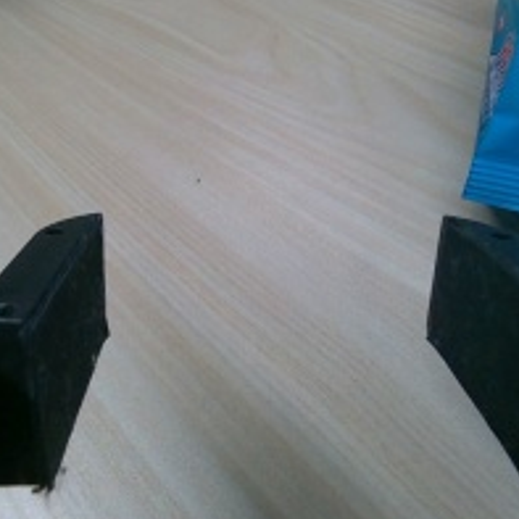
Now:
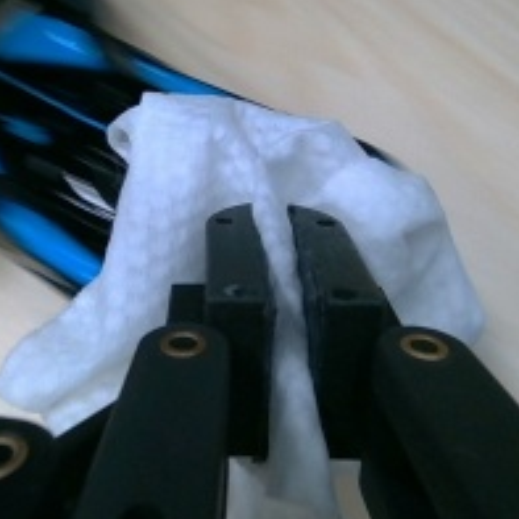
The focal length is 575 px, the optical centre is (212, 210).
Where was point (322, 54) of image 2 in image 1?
out of view
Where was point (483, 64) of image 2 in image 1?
out of view
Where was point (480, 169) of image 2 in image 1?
out of view
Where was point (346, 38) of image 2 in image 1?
out of view
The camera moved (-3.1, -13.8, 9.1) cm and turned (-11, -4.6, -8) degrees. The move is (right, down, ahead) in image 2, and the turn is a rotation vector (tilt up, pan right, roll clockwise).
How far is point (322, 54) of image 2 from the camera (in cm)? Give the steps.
In image 1: out of view, so can't triangulate
Depth by eye ≈ 18.2 cm
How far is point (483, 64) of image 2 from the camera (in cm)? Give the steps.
In image 1: out of view, so can't triangulate
Depth by eye ≈ 17.1 cm
